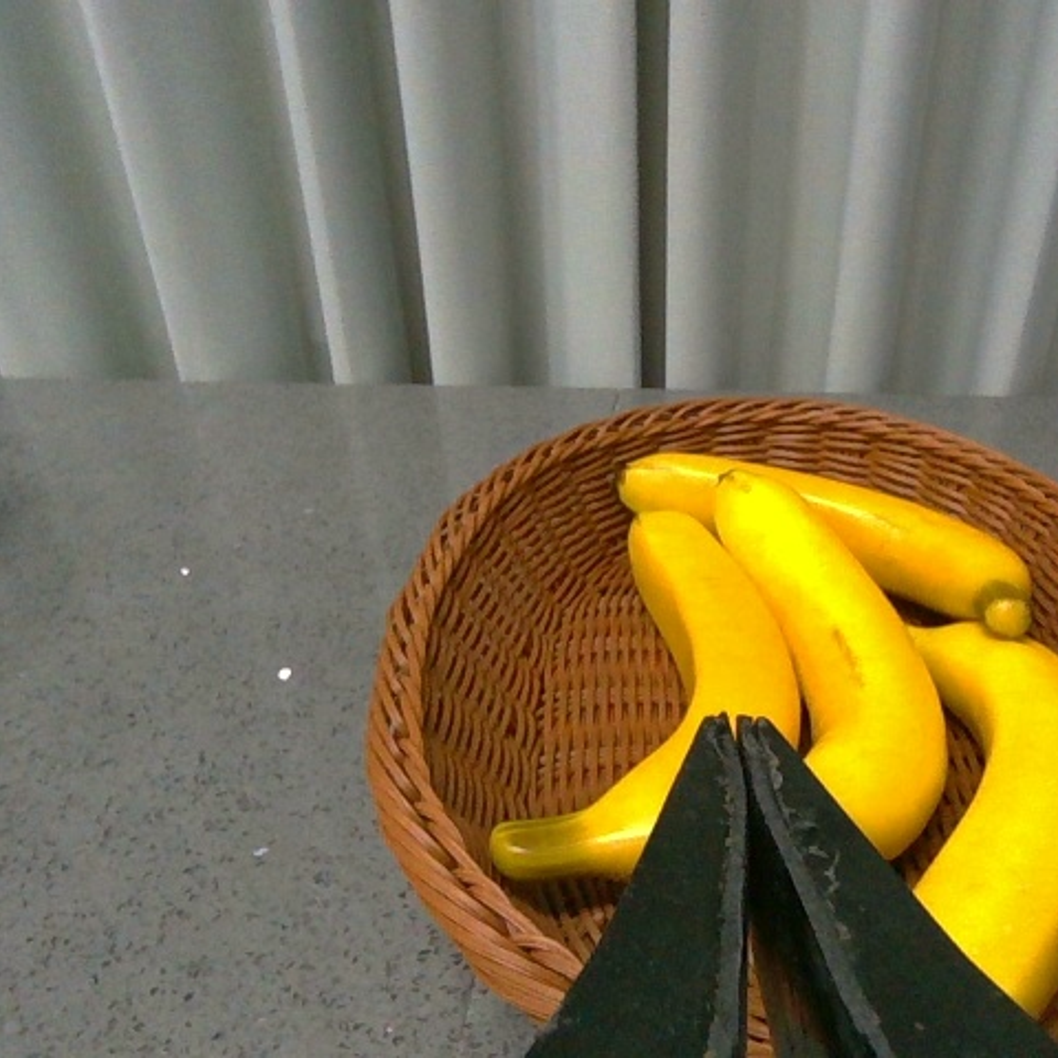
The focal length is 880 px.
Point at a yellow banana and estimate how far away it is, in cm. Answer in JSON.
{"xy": [876, 754], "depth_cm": 24.6}
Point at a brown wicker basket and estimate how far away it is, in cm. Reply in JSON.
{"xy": [527, 684], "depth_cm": 32.6}
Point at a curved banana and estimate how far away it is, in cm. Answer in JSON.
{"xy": [713, 618], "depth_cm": 30.7}
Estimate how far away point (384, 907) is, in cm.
26.2
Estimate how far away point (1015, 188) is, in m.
0.572
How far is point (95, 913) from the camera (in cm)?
26.0
